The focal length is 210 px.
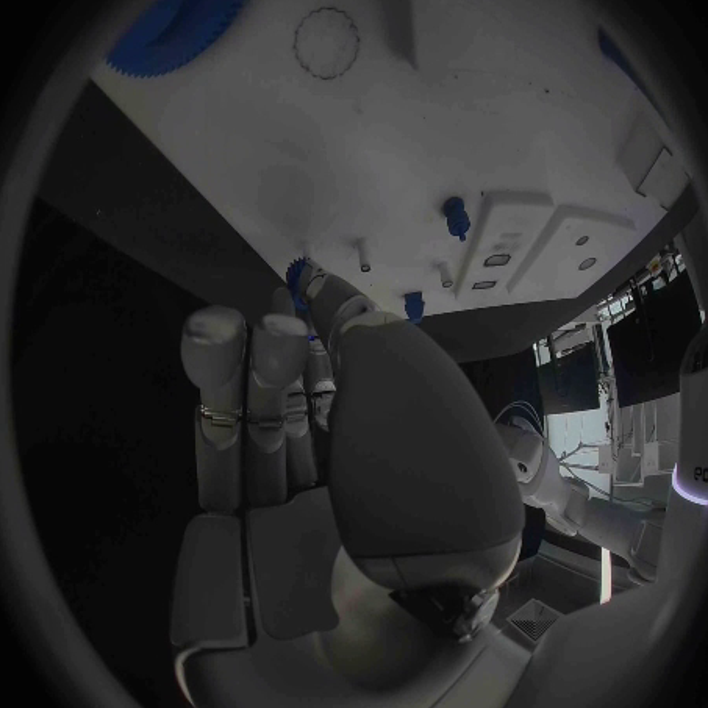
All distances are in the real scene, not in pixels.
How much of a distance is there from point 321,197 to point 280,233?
0.037 metres

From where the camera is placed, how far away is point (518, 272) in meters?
0.167

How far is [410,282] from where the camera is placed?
19.6 cm

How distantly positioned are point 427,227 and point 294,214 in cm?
8.9

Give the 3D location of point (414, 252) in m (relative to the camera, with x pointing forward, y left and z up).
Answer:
(0.156, -0.049, 0.065)

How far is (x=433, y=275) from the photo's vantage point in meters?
0.187

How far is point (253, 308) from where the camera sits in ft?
0.721

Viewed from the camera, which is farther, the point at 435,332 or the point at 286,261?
the point at 435,332

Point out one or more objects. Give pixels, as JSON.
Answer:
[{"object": "larger blue gear", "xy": [177, 25]}]

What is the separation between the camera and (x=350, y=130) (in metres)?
0.074

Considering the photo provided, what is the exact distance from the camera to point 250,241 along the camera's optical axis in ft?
0.417

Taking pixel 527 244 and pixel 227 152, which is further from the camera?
pixel 527 244

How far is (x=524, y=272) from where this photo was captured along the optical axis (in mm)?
160

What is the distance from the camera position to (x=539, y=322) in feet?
1.024

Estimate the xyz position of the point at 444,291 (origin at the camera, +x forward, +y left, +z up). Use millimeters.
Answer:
(214, -100, 55)

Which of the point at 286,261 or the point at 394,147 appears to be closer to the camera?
the point at 394,147

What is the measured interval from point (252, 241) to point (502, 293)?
0.860ft
